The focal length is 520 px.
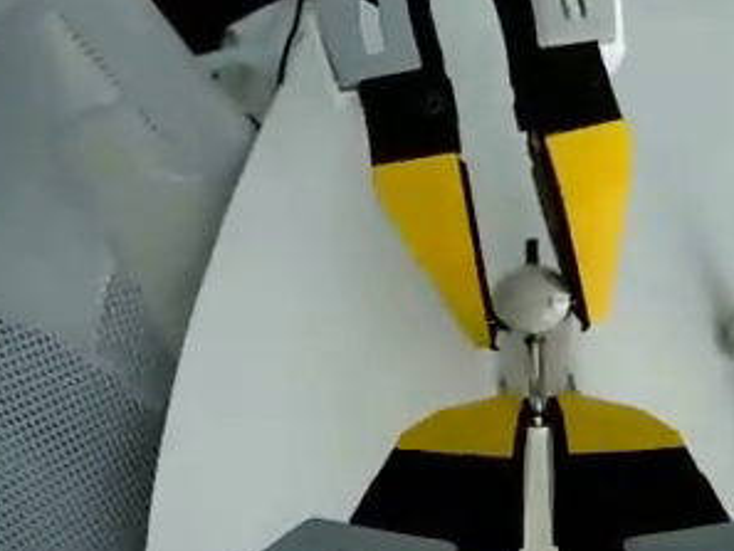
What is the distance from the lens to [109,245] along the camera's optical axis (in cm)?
24.0

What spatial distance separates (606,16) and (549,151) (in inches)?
1.61

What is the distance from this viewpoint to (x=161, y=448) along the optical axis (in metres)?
0.195

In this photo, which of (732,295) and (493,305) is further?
(732,295)

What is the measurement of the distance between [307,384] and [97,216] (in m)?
0.134

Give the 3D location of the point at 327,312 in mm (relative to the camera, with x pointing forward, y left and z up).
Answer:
(216, 17, -15)

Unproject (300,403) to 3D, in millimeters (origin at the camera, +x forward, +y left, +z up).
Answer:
(194, 27, -49)

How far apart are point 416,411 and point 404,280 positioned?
58mm

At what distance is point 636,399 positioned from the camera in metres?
0.159

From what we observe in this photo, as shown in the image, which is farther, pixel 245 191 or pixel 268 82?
pixel 268 82

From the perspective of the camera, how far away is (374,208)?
246 millimetres

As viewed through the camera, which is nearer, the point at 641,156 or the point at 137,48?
the point at 641,156

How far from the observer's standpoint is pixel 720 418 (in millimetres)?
144

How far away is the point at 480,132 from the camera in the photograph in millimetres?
261

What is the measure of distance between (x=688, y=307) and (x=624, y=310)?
26 mm

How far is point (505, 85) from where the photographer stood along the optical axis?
0.281 meters

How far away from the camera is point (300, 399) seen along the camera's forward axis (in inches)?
7.70
